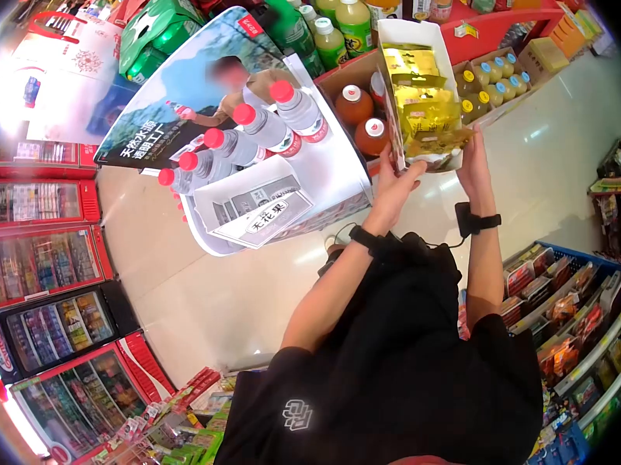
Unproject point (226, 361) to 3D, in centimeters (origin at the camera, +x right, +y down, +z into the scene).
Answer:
(-74.5, 116.1, 181.4)

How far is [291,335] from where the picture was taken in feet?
1.171

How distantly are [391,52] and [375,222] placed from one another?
0.336m

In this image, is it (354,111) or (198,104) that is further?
(354,111)

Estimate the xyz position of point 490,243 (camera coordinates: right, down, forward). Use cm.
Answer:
(32.5, 2.2, 33.7)

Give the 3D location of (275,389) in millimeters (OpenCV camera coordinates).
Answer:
(-43, 205, 259)

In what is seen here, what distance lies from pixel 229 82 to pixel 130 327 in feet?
9.765

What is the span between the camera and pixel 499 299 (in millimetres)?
330

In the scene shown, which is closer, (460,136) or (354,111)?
(460,136)

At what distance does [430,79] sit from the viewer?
0.305 metres

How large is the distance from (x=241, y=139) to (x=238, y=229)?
0.171 meters

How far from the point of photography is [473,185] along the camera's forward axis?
342 mm

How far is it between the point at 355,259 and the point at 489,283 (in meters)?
0.257

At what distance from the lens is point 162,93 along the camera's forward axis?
227 mm

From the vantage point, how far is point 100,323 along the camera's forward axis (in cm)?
170.0

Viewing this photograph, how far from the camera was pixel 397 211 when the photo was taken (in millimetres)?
346

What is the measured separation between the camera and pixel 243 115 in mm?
311

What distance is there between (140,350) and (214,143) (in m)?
2.850

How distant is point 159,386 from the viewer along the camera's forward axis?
179.5 cm

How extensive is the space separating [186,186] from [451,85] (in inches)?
21.49
